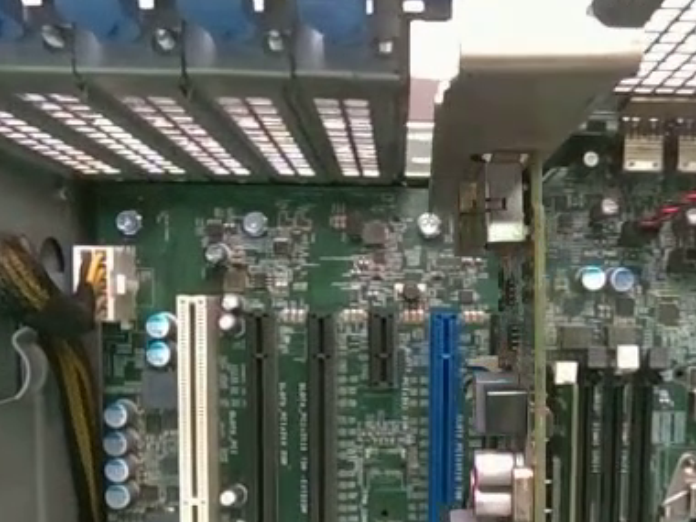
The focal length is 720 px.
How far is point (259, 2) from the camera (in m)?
0.13
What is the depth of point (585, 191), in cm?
24.8
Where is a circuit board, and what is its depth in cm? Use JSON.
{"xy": [336, 286], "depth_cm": 24.6}
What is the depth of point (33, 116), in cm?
16.2
